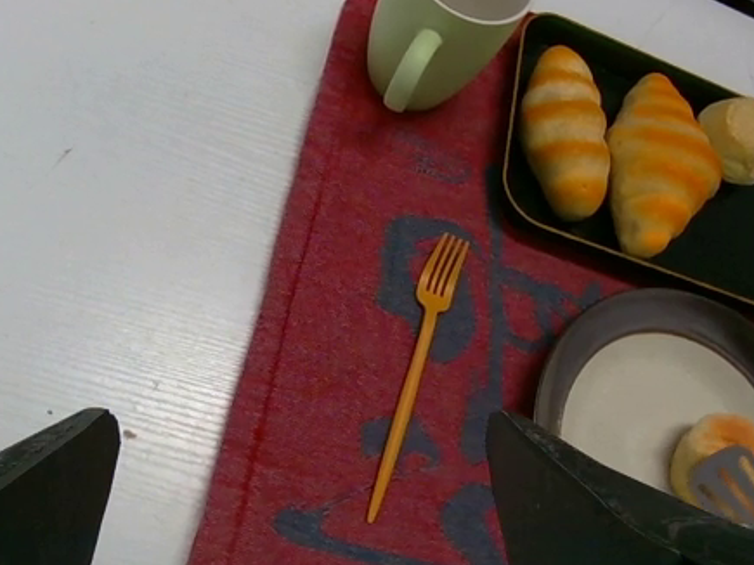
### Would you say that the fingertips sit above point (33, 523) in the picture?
Yes.

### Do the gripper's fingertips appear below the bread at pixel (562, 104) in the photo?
Yes.

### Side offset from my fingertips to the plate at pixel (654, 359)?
Right 21.9 centimeters.

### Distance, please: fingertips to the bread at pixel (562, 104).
37.9 centimeters.

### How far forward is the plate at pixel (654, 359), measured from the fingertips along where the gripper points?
19.4 centimeters.

